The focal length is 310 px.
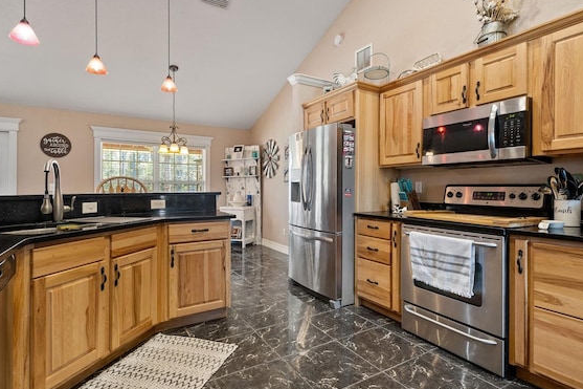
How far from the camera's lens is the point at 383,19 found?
3665 millimetres

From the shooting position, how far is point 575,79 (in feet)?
5.98

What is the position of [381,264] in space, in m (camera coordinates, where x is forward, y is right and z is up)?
(2.77, 0.80, -0.62)

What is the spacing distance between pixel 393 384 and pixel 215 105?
5.24 metres

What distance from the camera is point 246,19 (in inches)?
161

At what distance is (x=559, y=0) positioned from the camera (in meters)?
2.20

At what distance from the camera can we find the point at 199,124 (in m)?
6.39

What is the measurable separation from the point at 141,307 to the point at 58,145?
4.24m

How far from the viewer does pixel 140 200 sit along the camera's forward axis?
2845mm

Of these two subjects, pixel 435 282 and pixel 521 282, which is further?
pixel 435 282

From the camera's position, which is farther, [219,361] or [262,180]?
[262,180]

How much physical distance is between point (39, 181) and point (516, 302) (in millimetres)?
6170

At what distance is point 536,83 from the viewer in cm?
202

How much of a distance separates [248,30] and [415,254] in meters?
3.62

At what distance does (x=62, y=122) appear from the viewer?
202 inches

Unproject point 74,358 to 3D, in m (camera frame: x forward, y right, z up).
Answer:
(1.75, -1.19, -0.90)

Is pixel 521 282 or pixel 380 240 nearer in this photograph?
pixel 521 282

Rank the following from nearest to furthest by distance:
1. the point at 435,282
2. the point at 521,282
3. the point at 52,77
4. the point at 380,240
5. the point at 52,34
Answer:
1. the point at 521,282
2. the point at 435,282
3. the point at 380,240
4. the point at 52,34
5. the point at 52,77

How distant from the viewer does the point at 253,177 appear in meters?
6.30

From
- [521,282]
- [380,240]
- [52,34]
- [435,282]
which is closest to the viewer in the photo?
[521,282]

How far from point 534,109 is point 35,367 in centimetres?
323

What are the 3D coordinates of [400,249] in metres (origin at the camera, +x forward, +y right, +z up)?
(2.59, 0.90, -0.45)

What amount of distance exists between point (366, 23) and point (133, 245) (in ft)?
12.0
